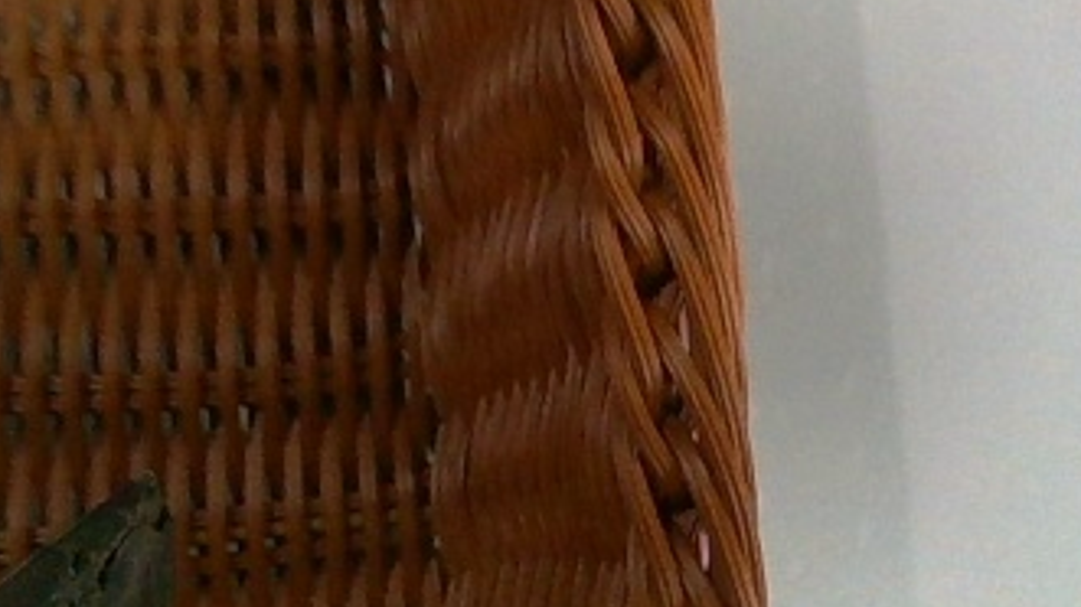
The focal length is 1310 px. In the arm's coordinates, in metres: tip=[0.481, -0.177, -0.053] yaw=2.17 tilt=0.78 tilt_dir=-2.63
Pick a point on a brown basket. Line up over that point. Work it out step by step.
Brown basket: at (135, 34)
Where the gripper would land: (688, 532)
Offset right in the picture: about -0.066 m
Offset up in the picture: about 0.065 m
Picture right, in the arm's axes = (cos(yaw), sin(yaw)) = (cos(2.17), sin(2.17)) = (-0.564, 0.826)
Picture up, in the arm's axes = (-sin(yaw), cos(yaw)) = (-0.826, -0.564)
Move = offset right * picture right + offset up * picture up = -0.066 * (-0.564, 0.826) + 0.065 * (-0.826, -0.564) = (-0.016, -0.091) m
Target = tip + move = (0.481, -0.177) + (-0.016, -0.091) = (0.465, -0.268) m
Distance to move = sqrt((-0.016)^2 + (-0.091)^2) = 0.092 m
Lined up already (within 0.02 m)? 0.092 >= 0.02, so no
